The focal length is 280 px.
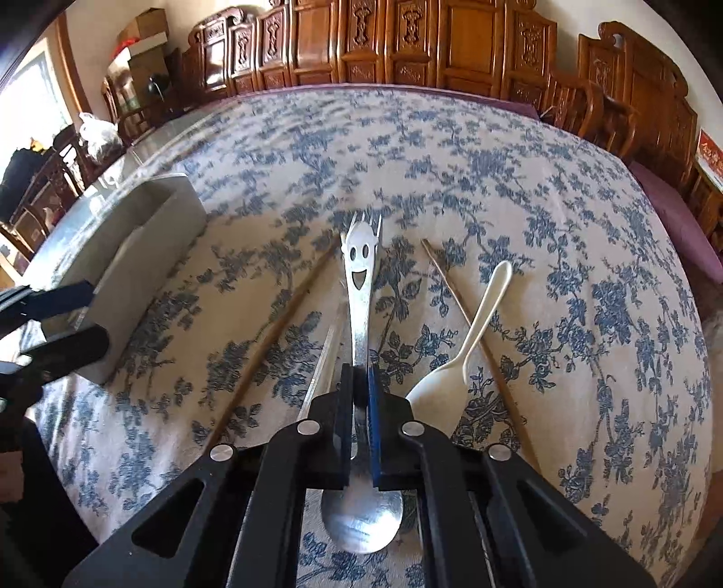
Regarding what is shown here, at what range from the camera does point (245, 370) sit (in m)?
0.159

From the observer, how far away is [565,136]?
0.351 meters

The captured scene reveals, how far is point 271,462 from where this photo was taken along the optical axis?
0.063m

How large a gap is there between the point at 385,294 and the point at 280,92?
4.430 ft

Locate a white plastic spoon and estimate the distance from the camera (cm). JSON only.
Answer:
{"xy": [470, 344], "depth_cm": 15.0}

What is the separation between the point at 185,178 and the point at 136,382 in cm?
18.8

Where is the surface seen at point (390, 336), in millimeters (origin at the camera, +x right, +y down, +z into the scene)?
(18, 18, 164)

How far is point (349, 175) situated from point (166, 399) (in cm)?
26.0

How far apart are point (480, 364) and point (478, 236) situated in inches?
4.29

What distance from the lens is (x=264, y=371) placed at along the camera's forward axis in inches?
6.26

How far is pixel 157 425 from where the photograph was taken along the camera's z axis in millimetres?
139

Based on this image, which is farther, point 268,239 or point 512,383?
point 268,239

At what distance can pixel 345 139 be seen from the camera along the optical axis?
0.320 metres

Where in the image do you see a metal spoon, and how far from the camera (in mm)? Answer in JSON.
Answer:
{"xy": [359, 290], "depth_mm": 139}

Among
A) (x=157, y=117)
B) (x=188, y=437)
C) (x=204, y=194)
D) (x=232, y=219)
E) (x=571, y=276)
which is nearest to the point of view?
(x=188, y=437)

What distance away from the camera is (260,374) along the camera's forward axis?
0.518 ft

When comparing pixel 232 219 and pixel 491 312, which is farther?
pixel 232 219

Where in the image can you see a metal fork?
(361, 235)

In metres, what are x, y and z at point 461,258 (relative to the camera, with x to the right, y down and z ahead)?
(0.075, -0.034, 0.194)

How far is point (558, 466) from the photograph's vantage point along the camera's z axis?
10.9cm
